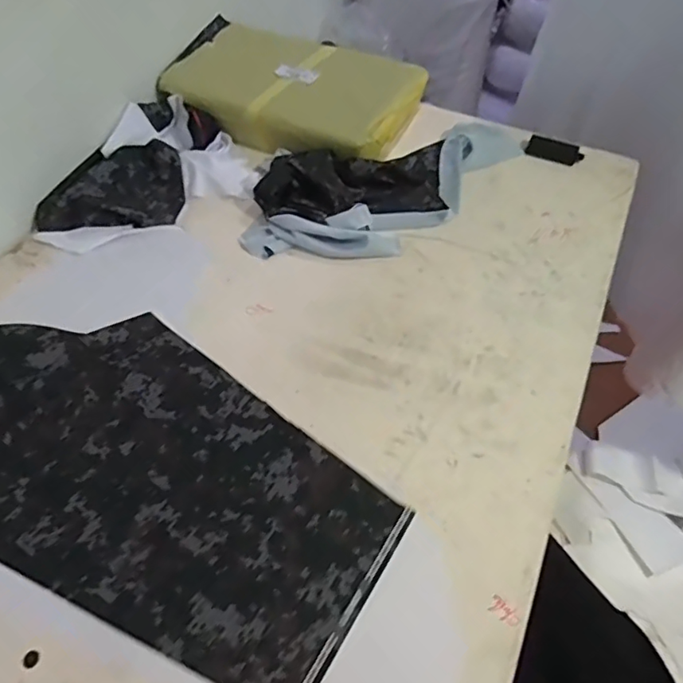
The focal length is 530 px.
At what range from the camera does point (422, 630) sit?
0.538 m

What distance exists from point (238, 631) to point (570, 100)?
4.255 feet

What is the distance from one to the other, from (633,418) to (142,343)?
1619mm

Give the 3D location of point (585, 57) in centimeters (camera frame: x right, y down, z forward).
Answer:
(52.1, -60.6, 114.2)

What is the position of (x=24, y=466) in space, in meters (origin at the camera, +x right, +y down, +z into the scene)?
(-0.341, 0.135, 0.575)

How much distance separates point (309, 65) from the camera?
0.936 metres

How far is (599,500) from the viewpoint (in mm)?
1390

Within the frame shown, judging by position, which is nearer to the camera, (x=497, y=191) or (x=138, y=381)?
(x=138, y=381)

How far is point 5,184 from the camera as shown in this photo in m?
0.761

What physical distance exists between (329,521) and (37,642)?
282 millimetres

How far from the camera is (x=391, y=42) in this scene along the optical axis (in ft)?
4.330

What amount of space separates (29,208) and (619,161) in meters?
0.958

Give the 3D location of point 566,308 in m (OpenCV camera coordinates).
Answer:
(0.307, -0.045, 0.731)

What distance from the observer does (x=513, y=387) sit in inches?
25.95

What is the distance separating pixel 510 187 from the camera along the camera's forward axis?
0.881 m

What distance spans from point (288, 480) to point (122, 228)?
0.463 m

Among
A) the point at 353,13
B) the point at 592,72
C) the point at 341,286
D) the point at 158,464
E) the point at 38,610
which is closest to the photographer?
the point at 38,610

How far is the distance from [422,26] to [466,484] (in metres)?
1.328

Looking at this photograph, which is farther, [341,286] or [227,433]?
[341,286]

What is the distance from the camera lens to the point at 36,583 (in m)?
0.508

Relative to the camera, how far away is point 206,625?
49.1 cm

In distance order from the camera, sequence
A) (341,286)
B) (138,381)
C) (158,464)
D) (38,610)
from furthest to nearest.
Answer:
(341,286)
(138,381)
(158,464)
(38,610)
